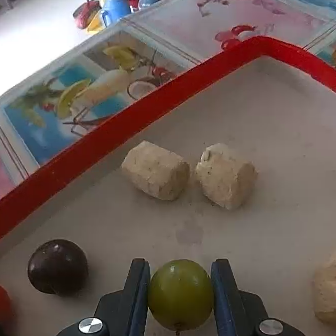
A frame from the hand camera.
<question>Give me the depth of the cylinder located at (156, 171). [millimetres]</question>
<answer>141</answer>
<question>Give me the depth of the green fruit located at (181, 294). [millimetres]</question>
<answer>103</answer>
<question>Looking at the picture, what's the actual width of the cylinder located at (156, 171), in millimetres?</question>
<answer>23</answer>
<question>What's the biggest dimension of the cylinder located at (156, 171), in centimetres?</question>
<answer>3.3</answer>
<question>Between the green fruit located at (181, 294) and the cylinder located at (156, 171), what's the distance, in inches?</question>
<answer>2.3</answer>
